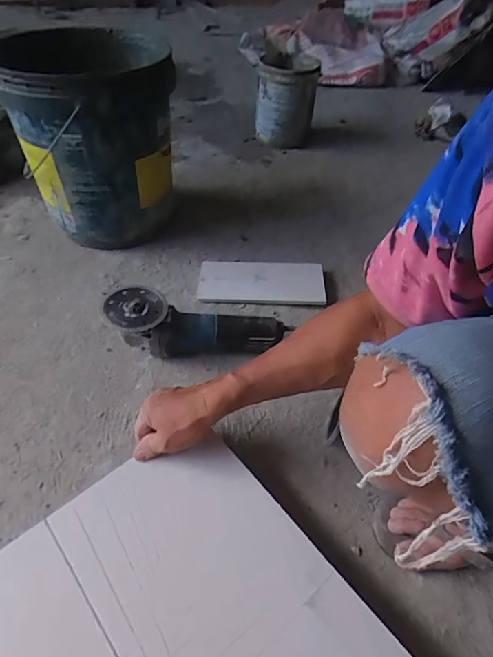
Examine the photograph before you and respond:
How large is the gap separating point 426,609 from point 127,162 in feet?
2.55

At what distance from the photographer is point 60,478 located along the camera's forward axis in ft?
1.77

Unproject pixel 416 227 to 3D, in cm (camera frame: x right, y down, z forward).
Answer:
(13.5, -8.0, 32.9)

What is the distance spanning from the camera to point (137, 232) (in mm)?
841

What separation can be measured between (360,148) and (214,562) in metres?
1.13

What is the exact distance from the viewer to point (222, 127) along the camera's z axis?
1244 millimetres

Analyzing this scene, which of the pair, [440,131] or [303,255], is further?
[440,131]

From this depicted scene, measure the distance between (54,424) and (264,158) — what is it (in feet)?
2.85

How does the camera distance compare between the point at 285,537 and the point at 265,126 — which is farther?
the point at 265,126

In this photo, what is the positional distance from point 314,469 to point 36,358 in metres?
0.46

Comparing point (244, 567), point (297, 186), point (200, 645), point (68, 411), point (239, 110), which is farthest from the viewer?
point (239, 110)

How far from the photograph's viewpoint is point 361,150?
3.905 ft

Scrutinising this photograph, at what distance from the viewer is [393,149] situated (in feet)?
3.98

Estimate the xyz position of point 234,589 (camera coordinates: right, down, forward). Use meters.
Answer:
(-0.013, 0.278, 0.442)

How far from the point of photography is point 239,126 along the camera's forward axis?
4.173 feet

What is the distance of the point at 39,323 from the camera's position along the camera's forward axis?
71.1cm

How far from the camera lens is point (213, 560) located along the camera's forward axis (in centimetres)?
45.9

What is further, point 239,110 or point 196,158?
point 239,110

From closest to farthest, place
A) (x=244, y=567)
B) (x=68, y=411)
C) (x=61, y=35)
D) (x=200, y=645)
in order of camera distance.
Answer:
(x=200, y=645), (x=244, y=567), (x=68, y=411), (x=61, y=35)

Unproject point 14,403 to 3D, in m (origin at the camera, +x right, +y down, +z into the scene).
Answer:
(-0.340, 0.110, 0.606)

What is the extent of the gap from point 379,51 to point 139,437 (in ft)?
5.22

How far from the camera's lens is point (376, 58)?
1.46 metres

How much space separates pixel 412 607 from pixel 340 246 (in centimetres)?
65.7
